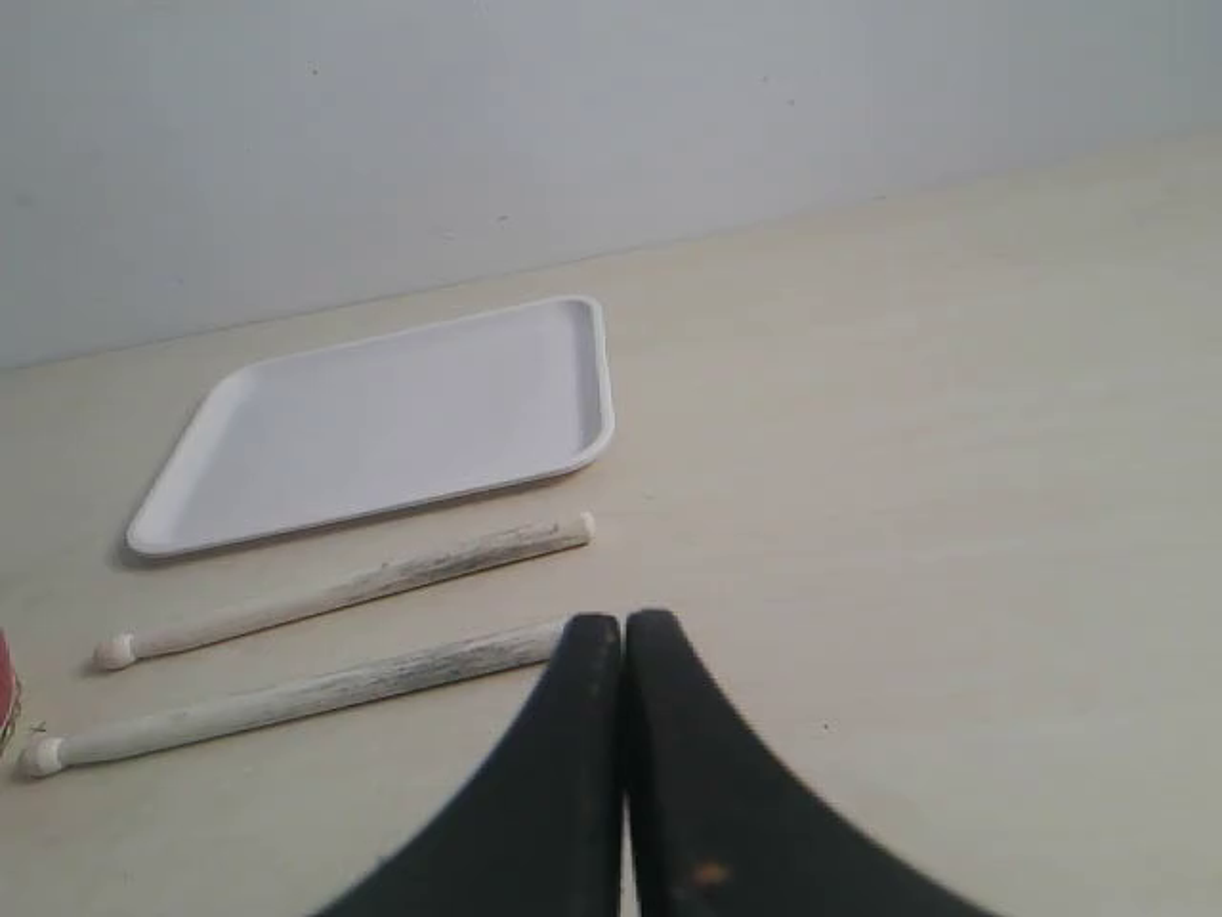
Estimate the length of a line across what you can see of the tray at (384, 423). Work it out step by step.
Physical span ≈ 26.0 cm
Opposite edges: (162, 472), (608, 376)
Span in the image = √((608 - 162)² + (472 - 376)²) = 456 px
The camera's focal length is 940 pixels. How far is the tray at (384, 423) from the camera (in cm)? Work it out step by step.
Distance from the camera = focal length × physical span / span in the image = 940 × 26.0 / 456 = 53.6 cm
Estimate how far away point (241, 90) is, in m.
0.613
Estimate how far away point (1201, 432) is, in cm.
39.5
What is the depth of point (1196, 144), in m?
0.625
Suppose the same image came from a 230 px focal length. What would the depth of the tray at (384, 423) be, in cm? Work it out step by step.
Distance from the camera = focal length × physical span / span in the image = 230 × 26.0 / 456 = 13.1 cm
